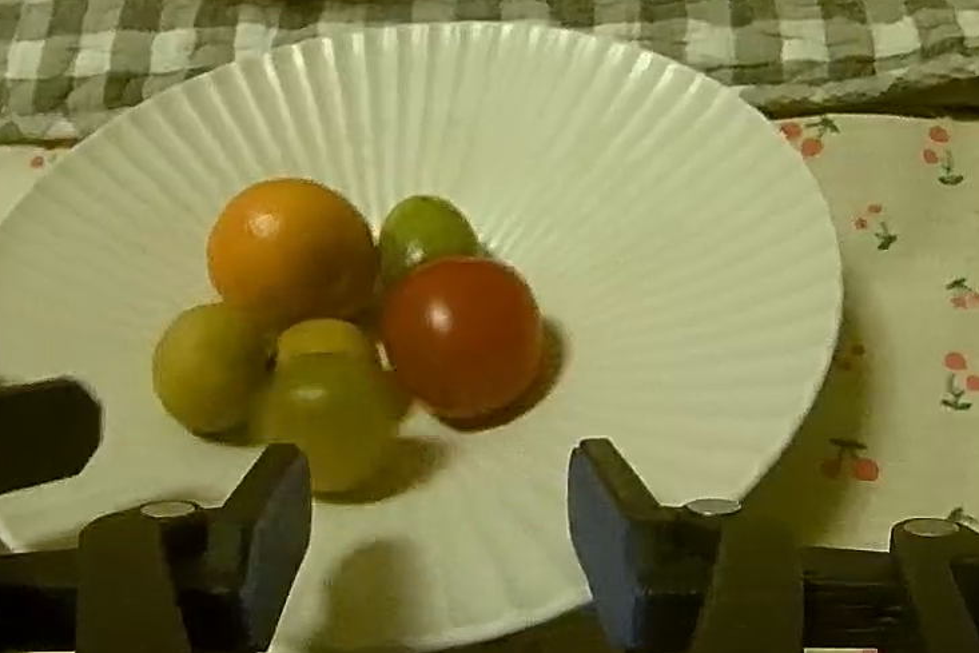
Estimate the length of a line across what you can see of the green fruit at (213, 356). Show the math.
Real span ~ 2.8 cm
Edge pixels: (179, 421), (238, 311)
Span in the image = sqrt((238 - 179)**2 + (421 - 311)**2) = 125 px
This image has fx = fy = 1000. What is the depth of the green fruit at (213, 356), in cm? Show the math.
Depth = focal length * real span / span in the image = 1000 * 2.8 / 125 = 22.4 cm
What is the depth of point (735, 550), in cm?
8.8
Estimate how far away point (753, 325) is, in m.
0.204
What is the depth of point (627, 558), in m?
0.098
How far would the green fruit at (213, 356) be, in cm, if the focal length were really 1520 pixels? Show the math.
Depth = focal length * real span / span in the image = 1520 * 2.8 / 125 = 34.0 cm
